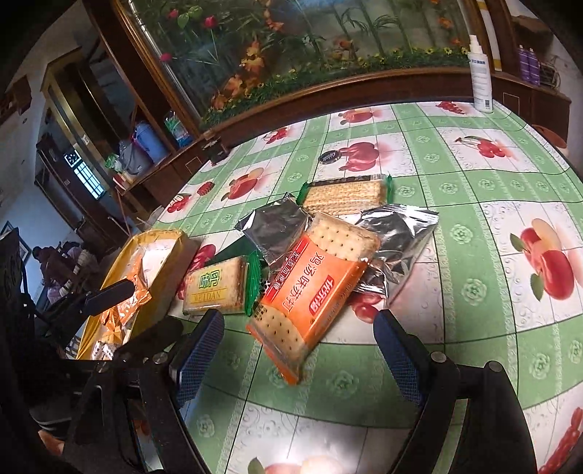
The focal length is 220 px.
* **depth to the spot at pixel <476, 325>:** 11.2 cm
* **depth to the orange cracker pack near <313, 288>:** 14.7 cm
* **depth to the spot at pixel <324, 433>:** 11.0 cm
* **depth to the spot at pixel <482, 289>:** 12.4 cm
